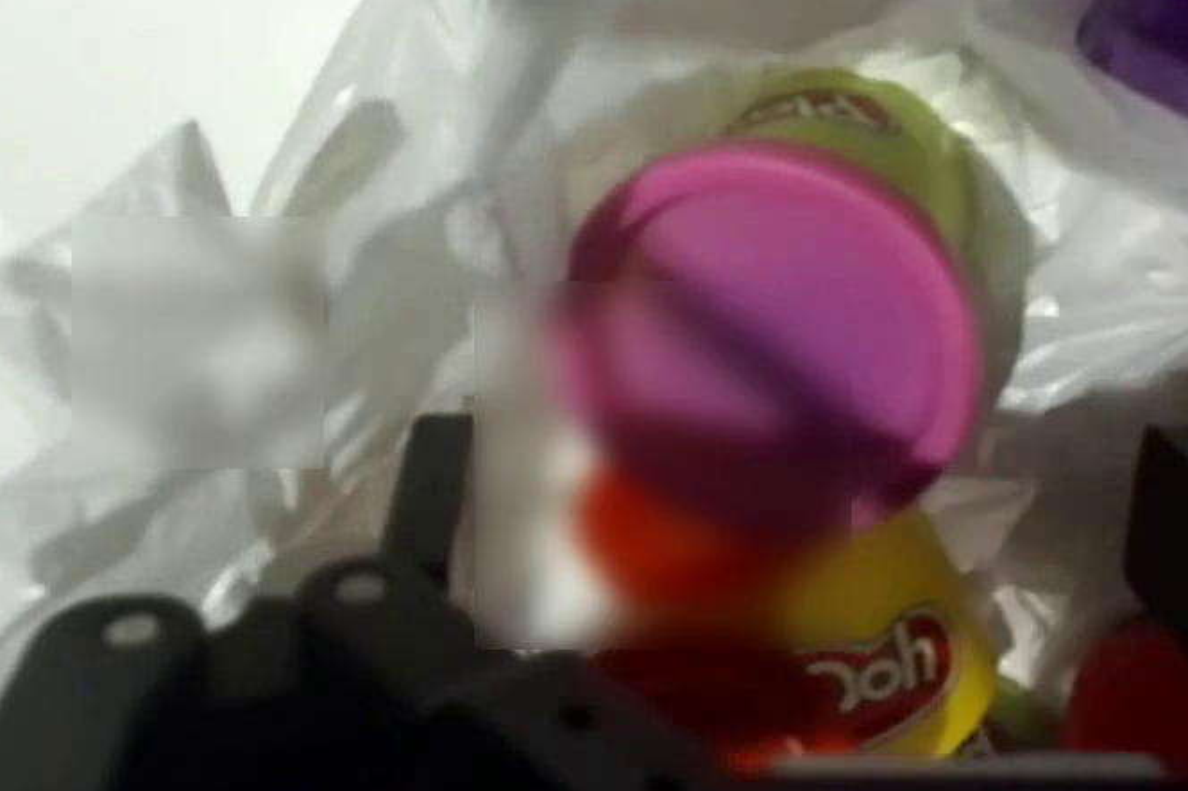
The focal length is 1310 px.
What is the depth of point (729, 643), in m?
0.17
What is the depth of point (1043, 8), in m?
0.17
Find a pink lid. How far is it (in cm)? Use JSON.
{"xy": [768, 328], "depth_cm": 15.3}
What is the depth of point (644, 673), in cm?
17.0
